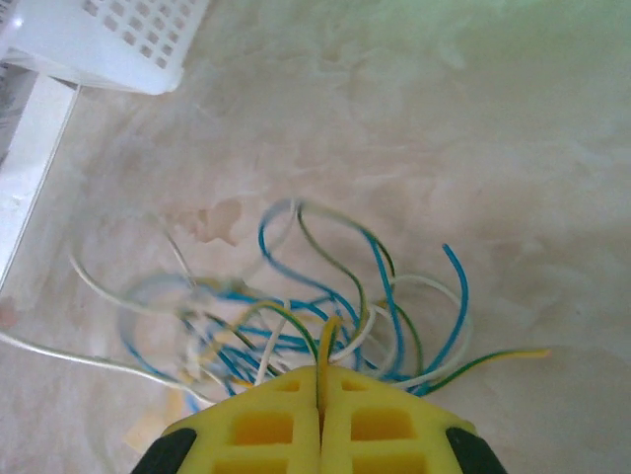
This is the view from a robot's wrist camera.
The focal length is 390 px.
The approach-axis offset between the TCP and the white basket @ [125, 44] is 21.4 cm.
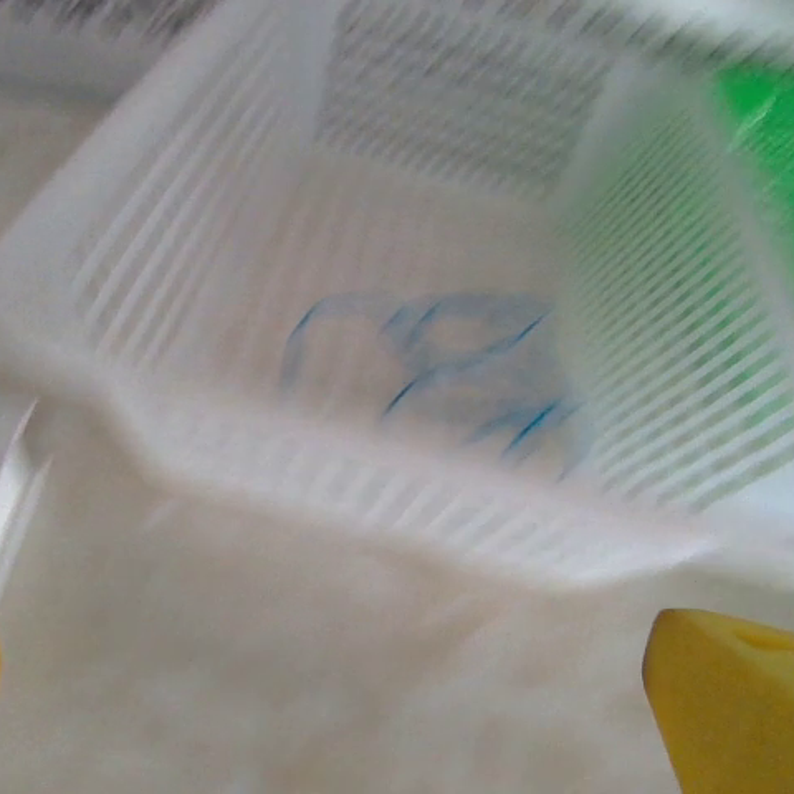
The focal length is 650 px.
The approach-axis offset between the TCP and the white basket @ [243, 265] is 26.0 cm.
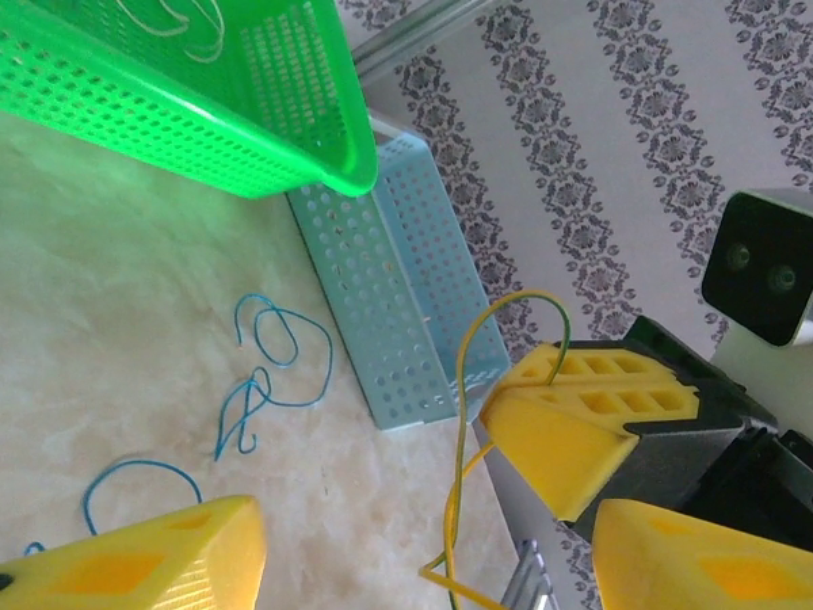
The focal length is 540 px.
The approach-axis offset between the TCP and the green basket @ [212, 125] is 21.1 cm.
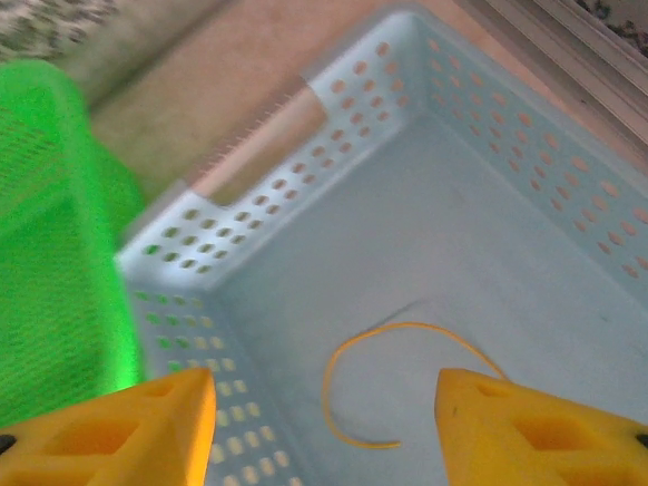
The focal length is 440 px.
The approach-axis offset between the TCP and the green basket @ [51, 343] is 18.6 cm.
